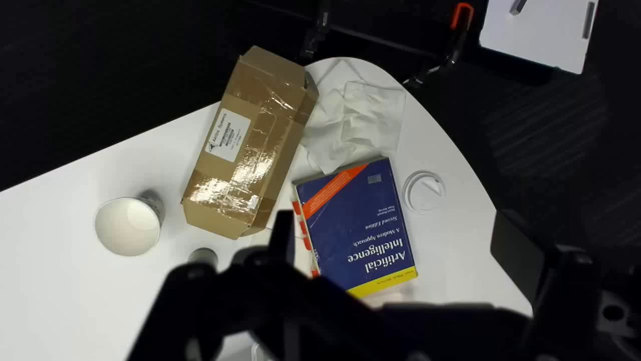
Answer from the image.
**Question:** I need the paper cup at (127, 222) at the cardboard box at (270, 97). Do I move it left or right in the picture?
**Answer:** Right

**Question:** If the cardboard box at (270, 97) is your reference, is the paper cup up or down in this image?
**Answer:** Down

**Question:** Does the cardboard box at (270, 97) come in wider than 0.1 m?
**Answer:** Yes

